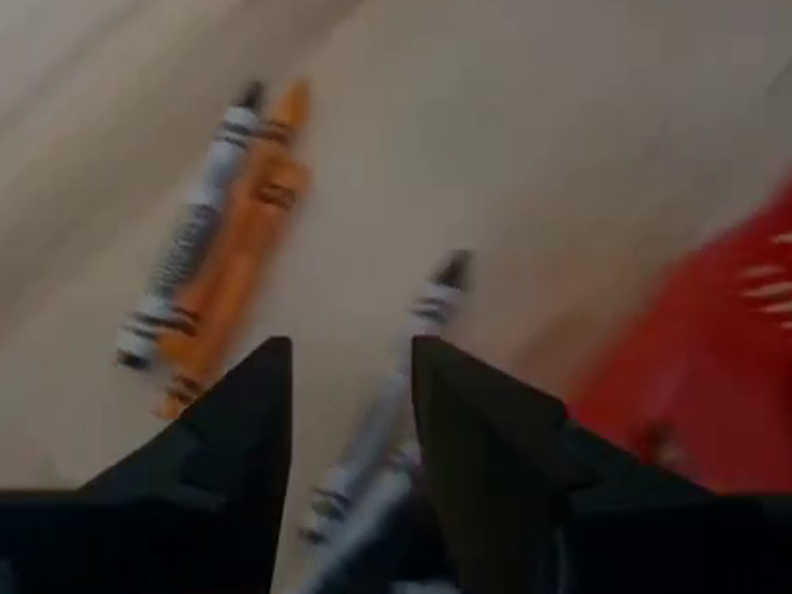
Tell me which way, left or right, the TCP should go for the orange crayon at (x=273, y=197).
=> left
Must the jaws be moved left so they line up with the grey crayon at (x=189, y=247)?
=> yes
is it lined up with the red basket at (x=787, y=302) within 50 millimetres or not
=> no
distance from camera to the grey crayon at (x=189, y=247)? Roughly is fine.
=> roughly 178 millimetres
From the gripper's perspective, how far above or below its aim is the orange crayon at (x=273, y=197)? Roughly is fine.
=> 12 millimetres up
